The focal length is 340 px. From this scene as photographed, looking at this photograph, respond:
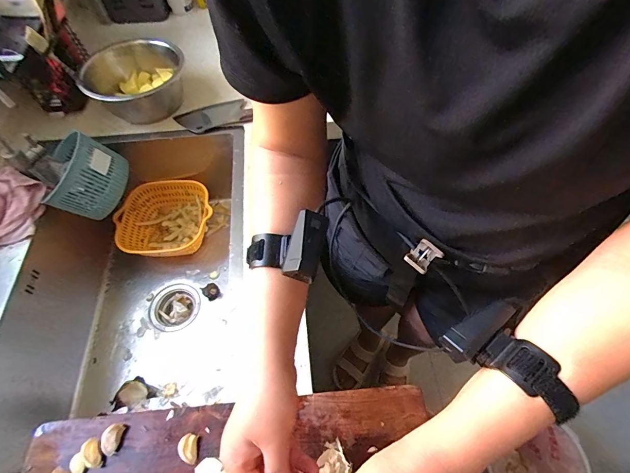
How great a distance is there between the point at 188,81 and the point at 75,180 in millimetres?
343

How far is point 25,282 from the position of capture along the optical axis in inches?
23.66

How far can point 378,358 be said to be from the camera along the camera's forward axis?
119.6cm

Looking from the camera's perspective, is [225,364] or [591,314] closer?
[591,314]

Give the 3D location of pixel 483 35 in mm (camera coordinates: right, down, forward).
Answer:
(89, -106, 179)

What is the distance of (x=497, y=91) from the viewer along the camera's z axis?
0.190 m

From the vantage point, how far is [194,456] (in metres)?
0.417

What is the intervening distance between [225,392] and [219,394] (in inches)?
0.51

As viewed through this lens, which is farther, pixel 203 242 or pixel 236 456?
pixel 203 242

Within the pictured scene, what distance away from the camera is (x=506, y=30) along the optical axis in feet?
0.564

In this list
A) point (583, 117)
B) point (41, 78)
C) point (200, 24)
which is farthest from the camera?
point (200, 24)

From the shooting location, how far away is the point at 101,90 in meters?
0.780

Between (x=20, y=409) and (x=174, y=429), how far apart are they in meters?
0.320

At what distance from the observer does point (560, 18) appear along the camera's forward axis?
6.17 inches

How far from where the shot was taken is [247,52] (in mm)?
264

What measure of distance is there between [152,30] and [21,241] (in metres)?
0.730

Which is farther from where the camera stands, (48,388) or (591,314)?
(48,388)

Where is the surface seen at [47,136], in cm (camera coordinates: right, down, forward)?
(-55.0, -20.4, 74.1)

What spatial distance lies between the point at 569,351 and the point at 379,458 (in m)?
0.178

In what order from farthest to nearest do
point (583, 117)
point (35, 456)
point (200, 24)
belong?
point (200, 24) > point (35, 456) > point (583, 117)

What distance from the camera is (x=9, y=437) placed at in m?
0.539

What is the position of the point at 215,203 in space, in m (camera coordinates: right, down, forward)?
(-0.256, -0.086, 0.911)

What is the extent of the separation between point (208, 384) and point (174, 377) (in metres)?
0.071
